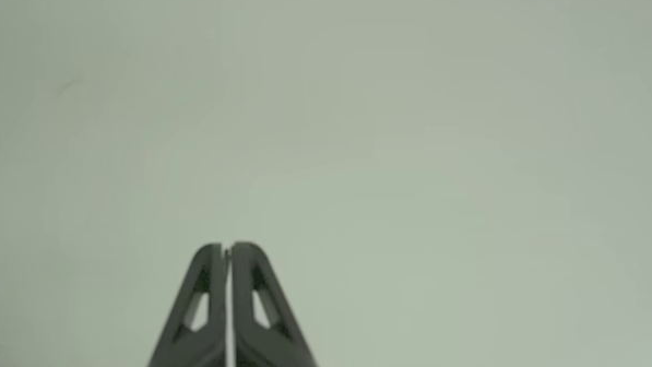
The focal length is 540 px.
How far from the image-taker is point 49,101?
1.689ft

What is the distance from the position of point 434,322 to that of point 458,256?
4.19 inches

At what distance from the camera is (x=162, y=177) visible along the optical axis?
579 millimetres

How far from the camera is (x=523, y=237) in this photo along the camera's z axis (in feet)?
2.196

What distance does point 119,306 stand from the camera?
66.6 cm

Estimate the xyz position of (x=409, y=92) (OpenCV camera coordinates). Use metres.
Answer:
(0.080, -0.092, 0.571)

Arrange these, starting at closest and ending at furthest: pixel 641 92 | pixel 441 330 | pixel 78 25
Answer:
1. pixel 78 25
2. pixel 641 92
3. pixel 441 330

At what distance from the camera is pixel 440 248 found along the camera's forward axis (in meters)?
0.672

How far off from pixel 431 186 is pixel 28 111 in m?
0.445

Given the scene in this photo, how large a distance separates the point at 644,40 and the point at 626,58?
0.069 feet

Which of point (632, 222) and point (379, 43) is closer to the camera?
point (379, 43)

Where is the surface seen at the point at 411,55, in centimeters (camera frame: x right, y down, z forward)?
(8.0, -12.5, 55.1)

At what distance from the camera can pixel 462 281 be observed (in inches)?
27.51

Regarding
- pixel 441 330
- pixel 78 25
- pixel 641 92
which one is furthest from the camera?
pixel 441 330

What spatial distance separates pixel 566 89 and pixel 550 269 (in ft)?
0.741

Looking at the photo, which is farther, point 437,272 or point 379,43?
point 437,272

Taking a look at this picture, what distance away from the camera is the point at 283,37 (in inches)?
20.56

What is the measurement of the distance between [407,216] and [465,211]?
0.206 ft

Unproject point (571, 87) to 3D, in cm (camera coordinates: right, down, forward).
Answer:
(23.6, -9.4, 58.4)

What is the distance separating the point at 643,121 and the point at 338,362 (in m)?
0.452

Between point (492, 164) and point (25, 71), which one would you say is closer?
point (25, 71)

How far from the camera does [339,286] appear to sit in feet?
2.260

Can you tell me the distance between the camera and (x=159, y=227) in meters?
0.612
